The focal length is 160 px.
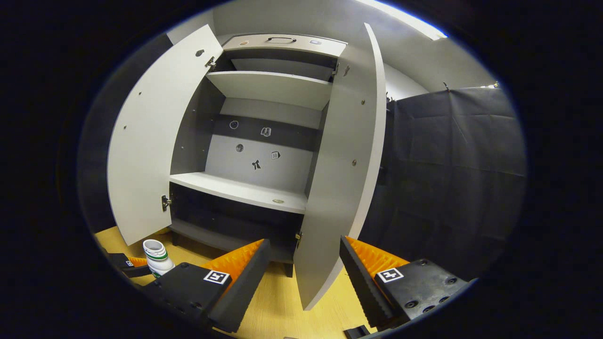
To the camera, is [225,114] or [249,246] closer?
[249,246]

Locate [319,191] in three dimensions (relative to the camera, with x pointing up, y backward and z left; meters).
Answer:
(-0.045, -0.322, -0.037)

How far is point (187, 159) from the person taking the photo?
1.477 feet

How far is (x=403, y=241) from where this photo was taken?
0.724 m

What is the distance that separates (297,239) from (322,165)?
281 millimetres

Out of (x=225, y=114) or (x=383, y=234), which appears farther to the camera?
(x=383, y=234)

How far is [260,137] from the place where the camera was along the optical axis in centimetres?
62.2

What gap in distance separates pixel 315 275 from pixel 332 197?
0.567 ft

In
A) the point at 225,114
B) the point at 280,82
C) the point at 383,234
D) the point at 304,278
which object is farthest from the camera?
the point at 383,234

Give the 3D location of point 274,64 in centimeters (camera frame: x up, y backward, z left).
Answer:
(55.4, -49.0, 12.4)

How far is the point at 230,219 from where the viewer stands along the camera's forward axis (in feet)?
1.999

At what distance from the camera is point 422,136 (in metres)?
0.760

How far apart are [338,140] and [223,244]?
519 mm

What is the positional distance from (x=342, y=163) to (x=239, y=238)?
1.656 ft

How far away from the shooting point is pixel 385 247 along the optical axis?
2.698 ft

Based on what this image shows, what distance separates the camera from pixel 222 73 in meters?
0.361

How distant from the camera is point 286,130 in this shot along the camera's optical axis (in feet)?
2.071
